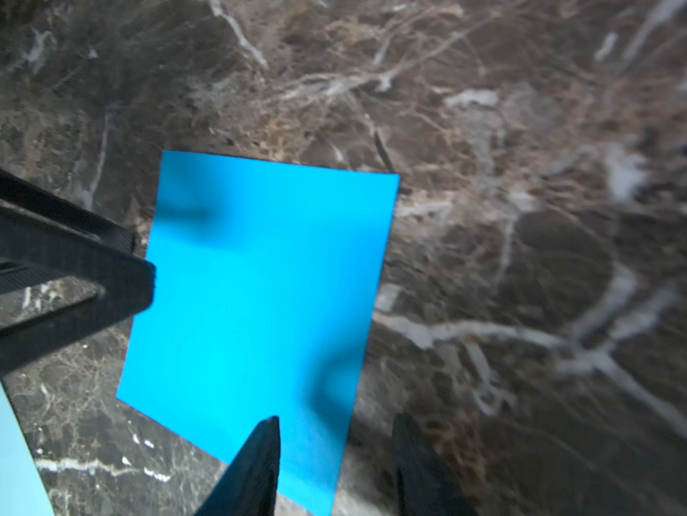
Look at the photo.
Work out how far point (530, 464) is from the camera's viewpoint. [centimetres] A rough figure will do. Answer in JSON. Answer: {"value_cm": 9}
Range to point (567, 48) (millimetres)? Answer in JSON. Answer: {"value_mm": 92}
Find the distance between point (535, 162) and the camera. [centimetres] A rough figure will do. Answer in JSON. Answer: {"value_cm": 9}
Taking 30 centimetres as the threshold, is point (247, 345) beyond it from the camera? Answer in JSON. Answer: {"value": false}
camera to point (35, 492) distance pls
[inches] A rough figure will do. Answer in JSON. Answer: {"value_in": 6}
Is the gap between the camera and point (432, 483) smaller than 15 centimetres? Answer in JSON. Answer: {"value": true}
